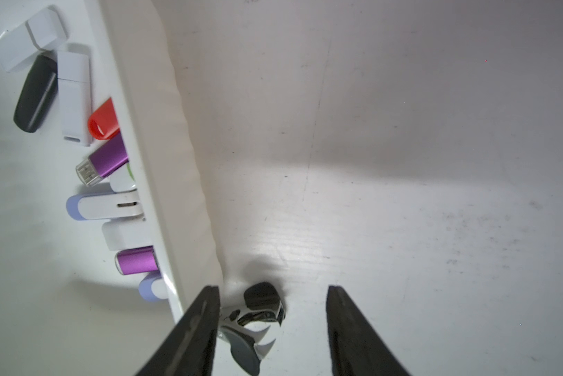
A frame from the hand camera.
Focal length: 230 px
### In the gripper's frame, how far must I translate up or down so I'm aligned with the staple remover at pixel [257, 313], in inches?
down 2.6

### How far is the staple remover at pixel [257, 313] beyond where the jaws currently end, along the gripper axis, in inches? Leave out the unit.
1.5

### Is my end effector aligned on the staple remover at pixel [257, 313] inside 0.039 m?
No.

